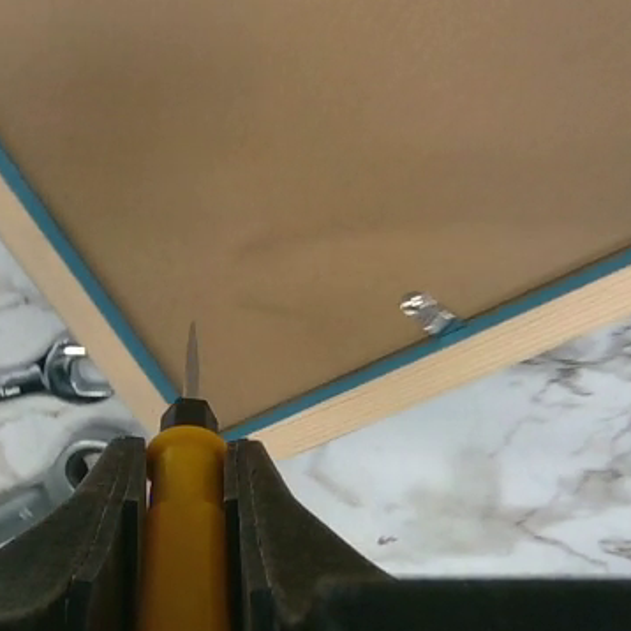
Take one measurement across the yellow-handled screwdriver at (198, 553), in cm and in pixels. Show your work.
Actual size: about 1.4 cm
Edges: (140, 553), (230, 553)
Size in the image = 230 - 140 = 90 px
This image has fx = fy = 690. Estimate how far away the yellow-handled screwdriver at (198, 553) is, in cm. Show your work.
Depth = focal length * actual size / size in the image = 690 * 1.4 / 90 = 10.7 cm
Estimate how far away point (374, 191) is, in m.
0.207
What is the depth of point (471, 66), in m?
0.187
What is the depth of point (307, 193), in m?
0.211
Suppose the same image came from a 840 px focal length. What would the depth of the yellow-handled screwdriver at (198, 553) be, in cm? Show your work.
Depth = focal length * actual size / size in the image = 840 * 1.4 / 90 = 13.1 cm
